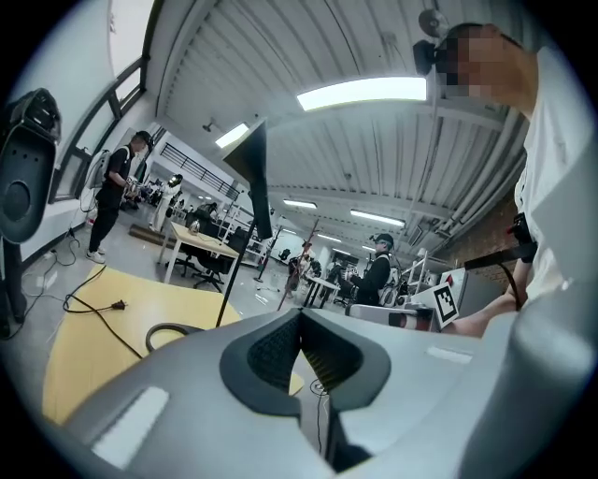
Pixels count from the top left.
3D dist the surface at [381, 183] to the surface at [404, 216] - 1.199 m
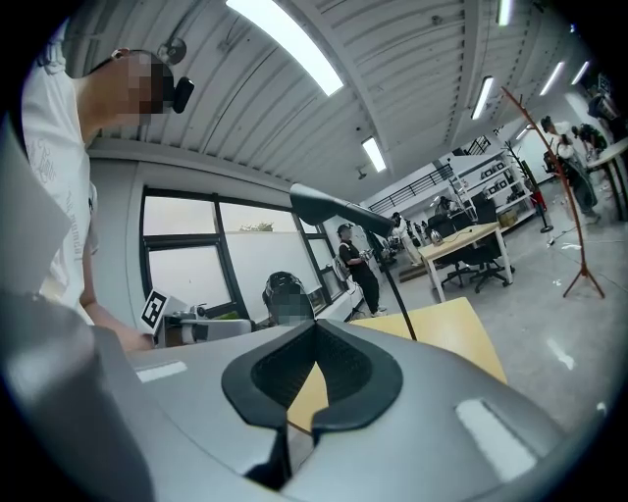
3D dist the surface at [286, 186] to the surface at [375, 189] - 3.042 m
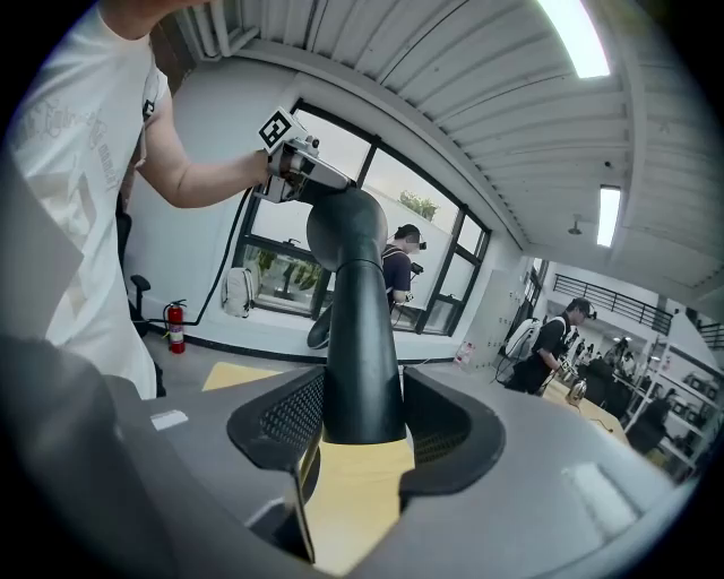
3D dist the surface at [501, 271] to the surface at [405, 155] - 2.313 m
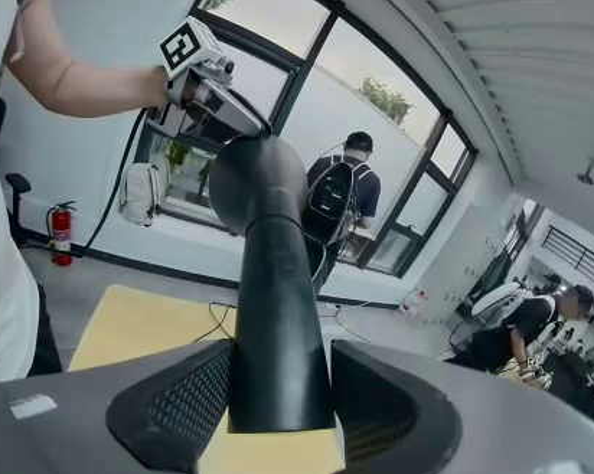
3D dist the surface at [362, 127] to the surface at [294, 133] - 0.677 m
